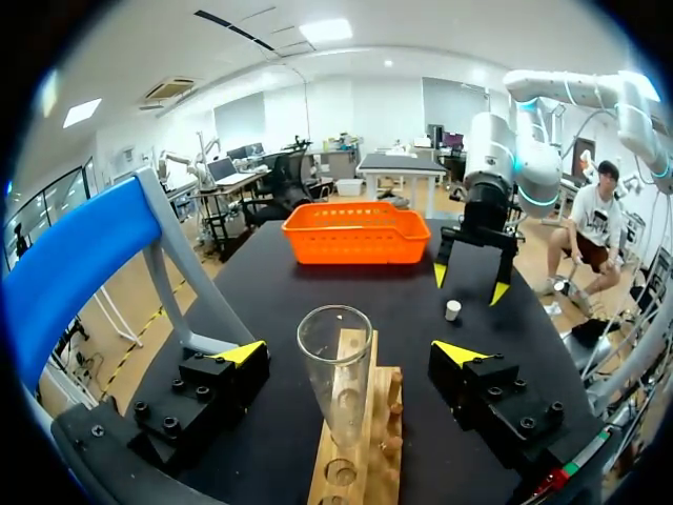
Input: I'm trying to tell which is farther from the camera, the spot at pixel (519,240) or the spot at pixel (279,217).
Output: I think the spot at pixel (519,240).
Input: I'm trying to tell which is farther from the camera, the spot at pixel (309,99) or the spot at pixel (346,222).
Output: I think the spot at pixel (309,99).
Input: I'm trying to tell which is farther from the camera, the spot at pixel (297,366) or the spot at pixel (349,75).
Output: I think the spot at pixel (349,75).
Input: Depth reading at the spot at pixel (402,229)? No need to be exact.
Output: Somewhere near 0.5 m.
